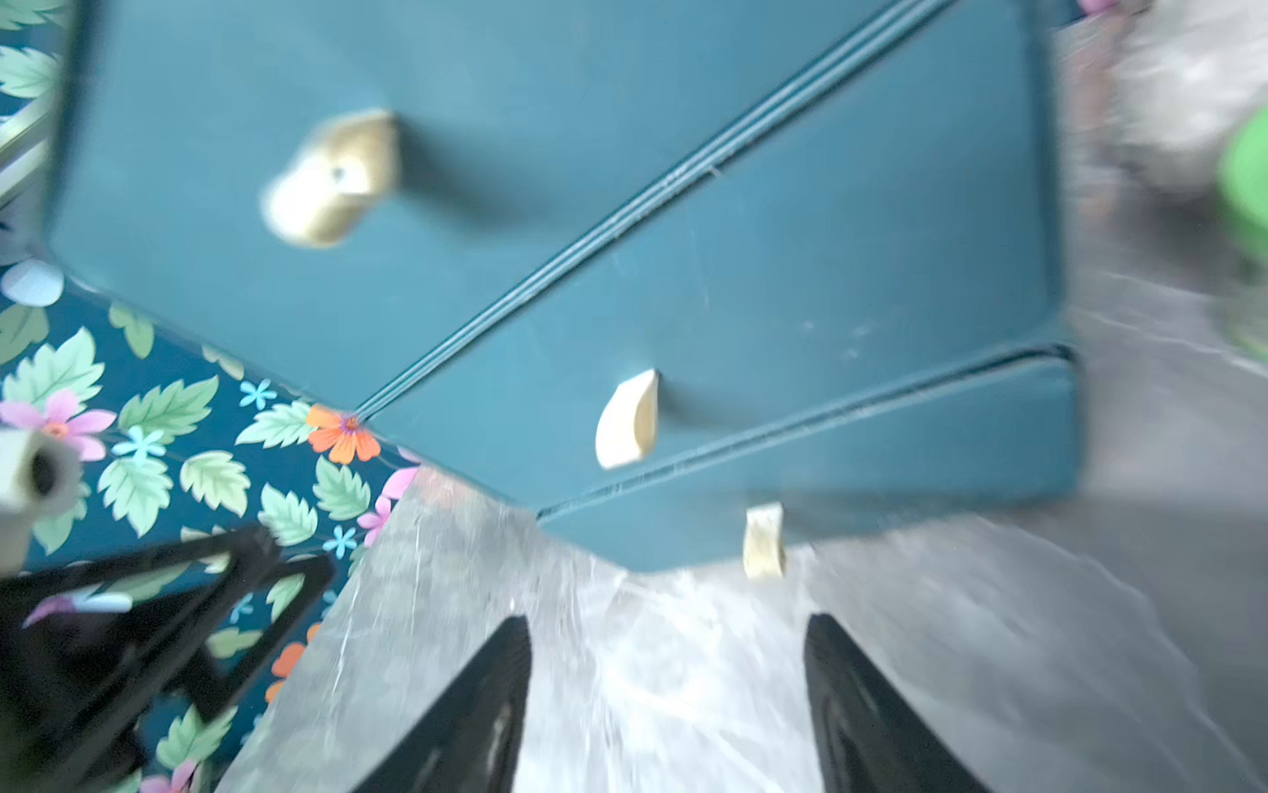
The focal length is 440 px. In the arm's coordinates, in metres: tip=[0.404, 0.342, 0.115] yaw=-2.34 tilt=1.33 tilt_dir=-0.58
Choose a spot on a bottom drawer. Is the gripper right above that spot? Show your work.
Bottom drawer: at (892, 466)
Where the gripper would land: (823, 734)
Offset right in the image ≈ 0.056 m
Offset up in the image ≈ 0.049 m
Image right, in the arm's axes = (cos(yaw), sin(yaw)) = (cos(-2.34), sin(-2.34)) = (-0.696, -0.718)
Image up, in the arm's axes = (-sin(yaw), cos(yaw)) = (0.718, -0.696)
Move = offset right · image right + offset up · image up = 0.056 · (-0.696, -0.718) + 0.049 · (0.718, -0.696) = (-0.004, -0.074) m
Goal = tip + move = (0.404, 0.342) + (-0.004, -0.074) = (0.400, 0.268) m
Distance to move = √((-0.004)² + (-0.074)²) = 0.074 m
Lined up (within 0.02 m)? 0.074 ≥ 0.02, so no
